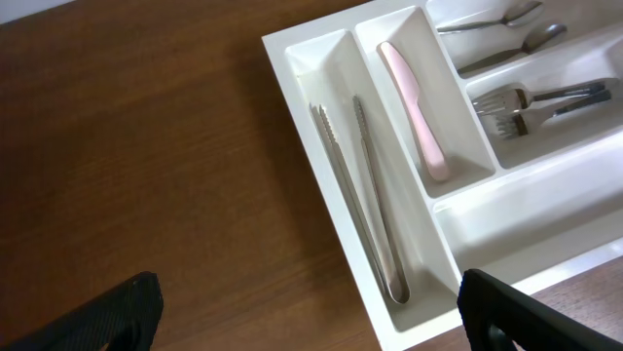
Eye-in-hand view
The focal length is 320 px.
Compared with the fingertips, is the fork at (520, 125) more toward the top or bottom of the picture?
top
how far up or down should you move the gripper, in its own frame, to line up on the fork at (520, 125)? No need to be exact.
4 cm down
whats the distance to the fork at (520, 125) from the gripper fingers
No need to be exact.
38 cm
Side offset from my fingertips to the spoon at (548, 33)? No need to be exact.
28 cm right
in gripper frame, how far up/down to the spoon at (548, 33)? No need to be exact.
6 cm up
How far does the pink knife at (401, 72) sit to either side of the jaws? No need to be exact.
10 cm right
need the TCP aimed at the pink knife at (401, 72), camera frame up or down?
up
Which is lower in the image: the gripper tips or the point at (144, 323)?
the point at (144, 323)
